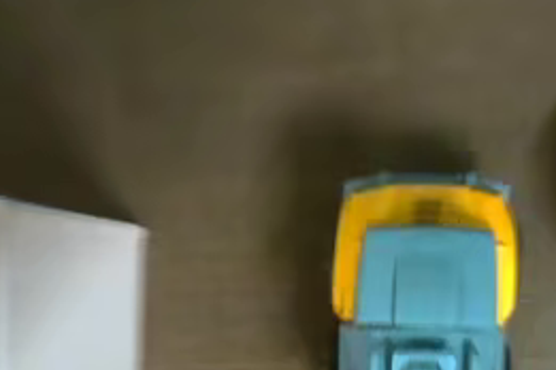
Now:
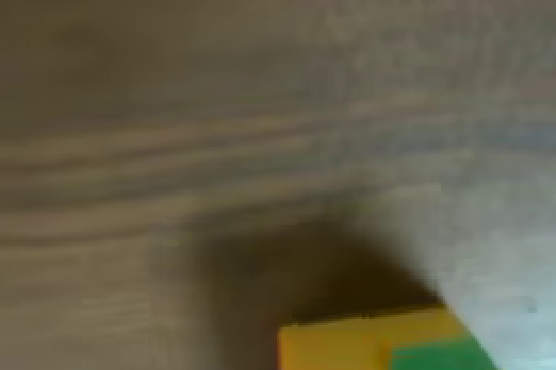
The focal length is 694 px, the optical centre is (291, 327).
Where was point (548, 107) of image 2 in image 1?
out of view
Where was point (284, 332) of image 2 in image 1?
out of view
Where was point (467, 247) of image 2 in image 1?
out of view
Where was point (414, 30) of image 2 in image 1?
out of view
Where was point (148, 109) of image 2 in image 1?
out of view
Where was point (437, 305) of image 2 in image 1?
out of view
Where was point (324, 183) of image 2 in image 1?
out of view
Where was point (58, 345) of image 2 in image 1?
out of view
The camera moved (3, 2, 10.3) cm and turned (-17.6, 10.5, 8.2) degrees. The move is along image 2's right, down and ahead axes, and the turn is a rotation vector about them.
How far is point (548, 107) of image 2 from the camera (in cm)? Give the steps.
In image 1: out of view, so can't triangulate
Depth: about 18.4 cm
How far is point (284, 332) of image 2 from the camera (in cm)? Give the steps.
In image 1: out of view, so can't triangulate
Depth: about 20.0 cm
